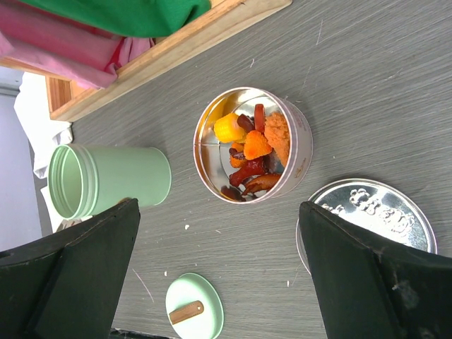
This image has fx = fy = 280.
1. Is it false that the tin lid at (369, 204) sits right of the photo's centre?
no
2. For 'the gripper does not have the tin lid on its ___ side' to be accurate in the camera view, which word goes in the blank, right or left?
left
